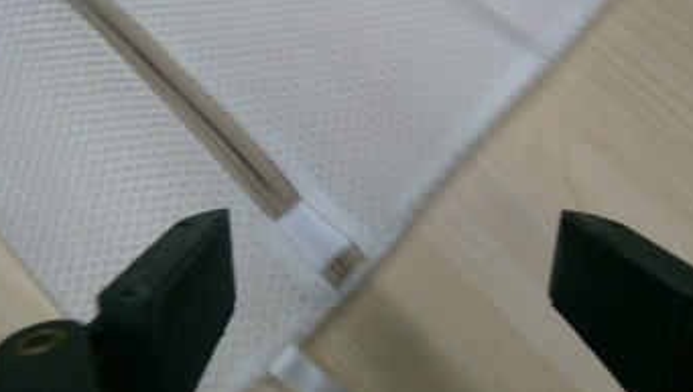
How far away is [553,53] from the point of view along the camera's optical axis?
18.4 cm

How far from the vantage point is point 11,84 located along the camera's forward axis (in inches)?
6.84

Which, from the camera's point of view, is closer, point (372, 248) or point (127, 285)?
point (127, 285)

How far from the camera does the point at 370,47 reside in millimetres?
181

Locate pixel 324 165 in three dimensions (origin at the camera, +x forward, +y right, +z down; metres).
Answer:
(0.168, -0.008, -0.011)

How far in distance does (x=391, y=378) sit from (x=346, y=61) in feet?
0.398

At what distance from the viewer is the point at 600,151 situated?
17.3 cm

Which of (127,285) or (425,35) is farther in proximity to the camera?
(425,35)

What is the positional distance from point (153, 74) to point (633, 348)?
6.97 inches

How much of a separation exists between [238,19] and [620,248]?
163 mm

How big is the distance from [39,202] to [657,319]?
0.611 feet

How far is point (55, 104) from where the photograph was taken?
0.563 ft

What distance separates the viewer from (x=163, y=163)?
0.166 meters

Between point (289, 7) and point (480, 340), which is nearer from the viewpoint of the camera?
point (480, 340)

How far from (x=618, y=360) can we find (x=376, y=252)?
93mm

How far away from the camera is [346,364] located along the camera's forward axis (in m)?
0.150

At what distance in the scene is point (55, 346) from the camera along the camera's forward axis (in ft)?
0.198

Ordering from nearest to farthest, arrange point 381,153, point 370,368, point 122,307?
point 122,307 → point 370,368 → point 381,153

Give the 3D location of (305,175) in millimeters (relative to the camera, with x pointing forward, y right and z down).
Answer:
(166, -15, -7)

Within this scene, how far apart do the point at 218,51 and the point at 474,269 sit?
130mm

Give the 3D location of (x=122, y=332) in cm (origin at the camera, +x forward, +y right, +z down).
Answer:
(6.3, -3.2, 2.0)

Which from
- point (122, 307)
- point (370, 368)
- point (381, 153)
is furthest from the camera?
point (381, 153)

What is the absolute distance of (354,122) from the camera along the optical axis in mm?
172
